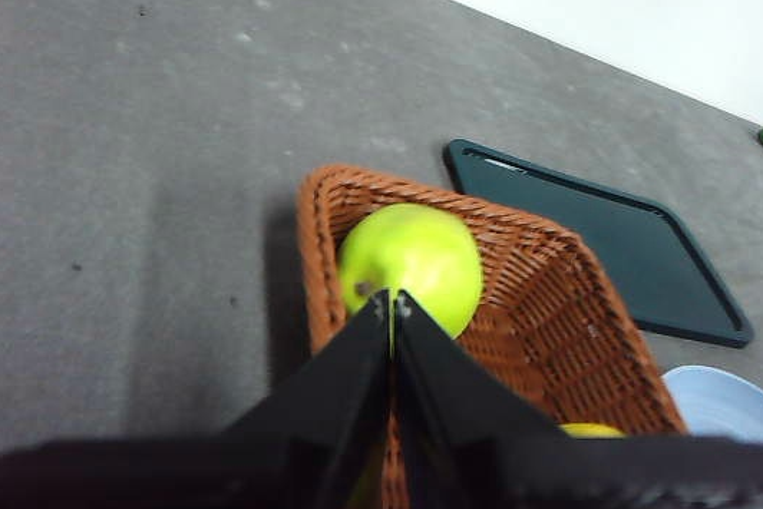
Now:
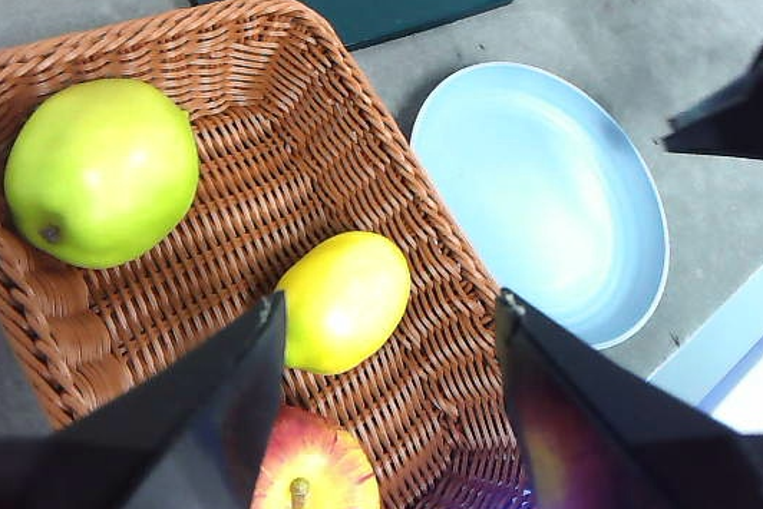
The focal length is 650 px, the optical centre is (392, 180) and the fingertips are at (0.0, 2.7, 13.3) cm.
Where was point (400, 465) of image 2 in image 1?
out of view
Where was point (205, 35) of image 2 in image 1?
[497, 227]
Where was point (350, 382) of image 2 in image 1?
out of view
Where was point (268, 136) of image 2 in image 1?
[512, 341]
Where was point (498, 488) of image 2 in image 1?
out of view
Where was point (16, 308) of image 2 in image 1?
[330, 317]
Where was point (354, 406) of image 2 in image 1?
out of view
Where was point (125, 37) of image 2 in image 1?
[445, 199]
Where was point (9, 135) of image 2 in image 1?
[343, 229]
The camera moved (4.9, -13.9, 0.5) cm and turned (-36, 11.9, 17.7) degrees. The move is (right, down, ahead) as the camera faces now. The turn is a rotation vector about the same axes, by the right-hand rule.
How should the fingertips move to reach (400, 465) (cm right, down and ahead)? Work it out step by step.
Same point in image 1: out of view, so can't triangulate
Depth by eye ≈ 32.8 cm
Right of the camera = (x - centre x) * depth / focal length = (400 - 392) * 32.8 / 650 = 0.4 cm
Down from the camera = (y - centre y) * depth / focal length = (465 - 180) * 32.8 / 650 = 14.4 cm
From the fingertips = (right, down, depth) - fingertips = (0.4, 14.4, 32.8) - (0.0, 2.7, 13.3) = (0.4, 11.7, 19.5) cm
Between the fingers? no
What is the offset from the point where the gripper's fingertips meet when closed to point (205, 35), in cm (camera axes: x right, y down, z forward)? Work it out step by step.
Same point in image 1: (497, 227)
Lens distortion: small
With the camera's turn undone = (497, 227) rotated by (36, -11.9, -17.7) degrees = (303, -236)
Disparity in y = -236 - 35 = -271 px
Pixels from centre = -236 - 180 = -416 px
Depth = (focal length * move down - pixels from centre * move ahead) / disparity = (650 * (-13.9) - (-416) * 0.5) / (-271) = (-9035 - (-208)) / (-271) = -8827 / (-271) = 32.6 cm
Right of the camera = (x - centre x) * depth / focal length = (205 - 392) * 32.6 / 650 = -9.4 cm
Down from the camera = (y - centre y) * depth / focal length = (35 - 180) * 32.6 / 650 = -7.3 cm
From the fingertips = (right, down, depth) - fingertips = (-9.4, -7.3, 32.6) - (0.0, 2.7, 13.3) = (-9.4, -10.0, 19.3) cm
Between the fingers? no
